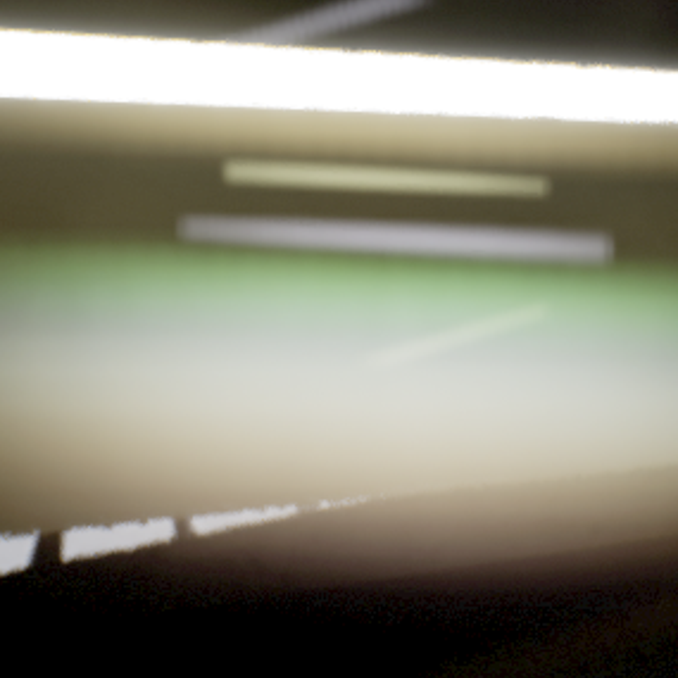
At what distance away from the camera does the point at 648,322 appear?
422 mm

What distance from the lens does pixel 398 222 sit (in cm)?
35

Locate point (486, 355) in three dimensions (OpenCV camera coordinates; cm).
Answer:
(8, 1, 41)

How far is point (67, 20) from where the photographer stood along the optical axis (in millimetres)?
276

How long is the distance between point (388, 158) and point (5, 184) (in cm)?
16

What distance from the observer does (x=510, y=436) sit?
1.45ft

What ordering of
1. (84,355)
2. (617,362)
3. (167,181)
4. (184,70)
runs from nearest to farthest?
(184,70)
(167,181)
(84,355)
(617,362)

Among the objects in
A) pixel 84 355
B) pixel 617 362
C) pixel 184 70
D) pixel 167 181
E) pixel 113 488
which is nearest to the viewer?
pixel 184 70

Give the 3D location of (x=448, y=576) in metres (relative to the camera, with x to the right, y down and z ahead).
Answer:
(0.07, 0.14, 0.48)

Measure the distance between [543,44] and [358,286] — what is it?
0.47 ft

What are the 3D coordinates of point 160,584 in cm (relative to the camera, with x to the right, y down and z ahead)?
(-9, 12, 44)

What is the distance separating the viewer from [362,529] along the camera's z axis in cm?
45

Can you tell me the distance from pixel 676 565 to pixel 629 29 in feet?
1.12

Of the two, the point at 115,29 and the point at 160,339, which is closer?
the point at 115,29

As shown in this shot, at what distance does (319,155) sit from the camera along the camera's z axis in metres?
0.33

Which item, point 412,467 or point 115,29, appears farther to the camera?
point 412,467

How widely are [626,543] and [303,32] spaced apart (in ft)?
1.29

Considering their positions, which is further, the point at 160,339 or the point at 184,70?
the point at 160,339

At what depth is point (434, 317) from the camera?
1.27ft

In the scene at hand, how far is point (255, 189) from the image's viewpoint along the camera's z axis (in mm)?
329

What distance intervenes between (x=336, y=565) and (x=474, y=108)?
275 millimetres

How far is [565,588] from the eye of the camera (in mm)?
480
